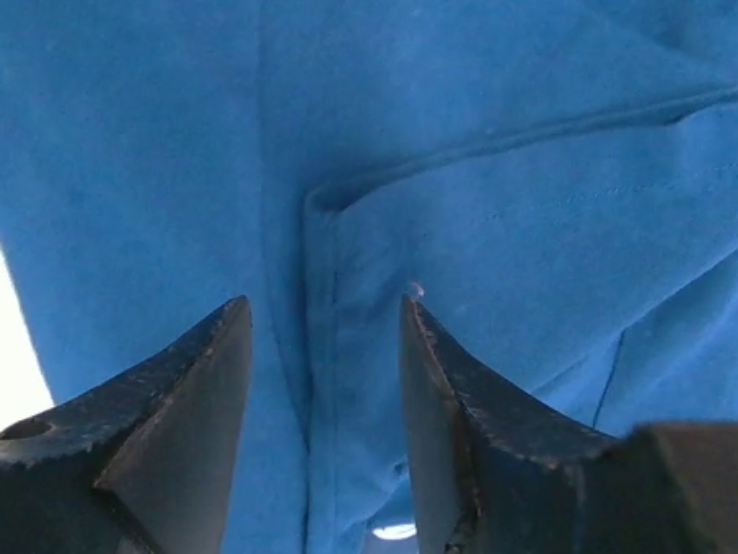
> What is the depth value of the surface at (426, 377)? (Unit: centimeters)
10 cm.
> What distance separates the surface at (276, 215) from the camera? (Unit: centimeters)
18 cm.
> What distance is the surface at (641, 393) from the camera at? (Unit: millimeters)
221 mm.
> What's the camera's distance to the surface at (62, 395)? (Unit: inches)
8 in.
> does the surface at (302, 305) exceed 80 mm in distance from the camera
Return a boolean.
True
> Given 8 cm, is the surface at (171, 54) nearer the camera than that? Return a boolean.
False
